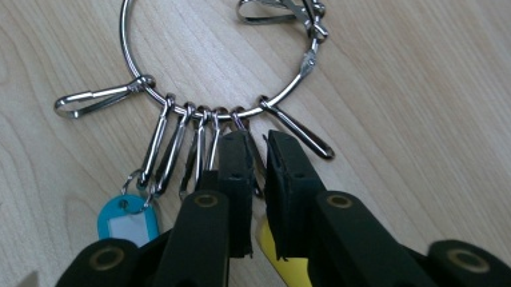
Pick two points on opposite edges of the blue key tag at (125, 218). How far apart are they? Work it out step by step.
Real span ≈ 2.1 cm
Edge pixels: (100, 213), (156, 225)
Span in the image = √((156 - 100)² + (225 - 213)²) = 57 px
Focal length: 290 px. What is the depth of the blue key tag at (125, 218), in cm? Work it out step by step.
Depth = focal length × real span / span in the image = 290 × 2.1 / 57 = 10.7 cm
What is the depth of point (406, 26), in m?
0.13
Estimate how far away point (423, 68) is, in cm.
13.1
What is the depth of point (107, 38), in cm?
12.0
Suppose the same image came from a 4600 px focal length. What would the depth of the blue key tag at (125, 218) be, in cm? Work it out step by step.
Depth = focal length × real span / span in the image = 4600 × 2.1 / 57 = 169.5 cm
